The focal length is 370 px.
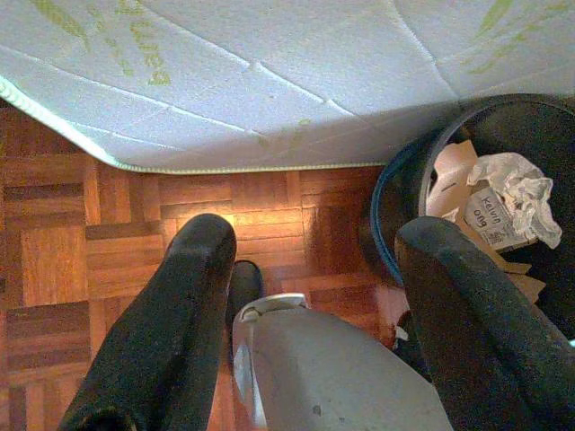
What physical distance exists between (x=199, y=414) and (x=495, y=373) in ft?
0.175

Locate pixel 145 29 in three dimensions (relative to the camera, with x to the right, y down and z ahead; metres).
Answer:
(-0.087, -0.112, 0.219)

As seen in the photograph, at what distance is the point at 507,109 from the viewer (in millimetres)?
443

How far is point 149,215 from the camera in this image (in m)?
0.610

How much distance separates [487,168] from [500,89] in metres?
0.177

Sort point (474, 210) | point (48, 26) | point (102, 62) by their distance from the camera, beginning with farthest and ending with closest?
1. point (474, 210)
2. point (102, 62)
3. point (48, 26)

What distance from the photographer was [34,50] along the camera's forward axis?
0.756 ft

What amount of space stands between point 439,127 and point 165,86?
0.359 meters

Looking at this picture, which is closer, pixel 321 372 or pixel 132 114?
pixel 321 372

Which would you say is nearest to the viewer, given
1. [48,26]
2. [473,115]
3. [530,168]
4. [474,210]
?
[48,26]

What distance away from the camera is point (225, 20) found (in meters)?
0.219

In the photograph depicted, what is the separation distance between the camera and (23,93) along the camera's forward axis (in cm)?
28.5

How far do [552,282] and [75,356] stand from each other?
2.370 ft

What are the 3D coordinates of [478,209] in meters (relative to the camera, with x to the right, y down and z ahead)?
(0.296, -0.008, 0.570)

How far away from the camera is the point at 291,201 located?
650mm

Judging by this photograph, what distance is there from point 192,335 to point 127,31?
220mm

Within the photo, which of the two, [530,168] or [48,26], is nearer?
[48,26]

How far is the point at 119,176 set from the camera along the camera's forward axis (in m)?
0.607

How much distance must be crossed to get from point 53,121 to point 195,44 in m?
0.191

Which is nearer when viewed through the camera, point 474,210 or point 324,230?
point 474,210

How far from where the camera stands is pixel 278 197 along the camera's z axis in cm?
64.7

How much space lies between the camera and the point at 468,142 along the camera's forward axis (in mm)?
511

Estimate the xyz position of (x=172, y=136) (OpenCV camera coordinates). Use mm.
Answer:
(-135, -90, 422)
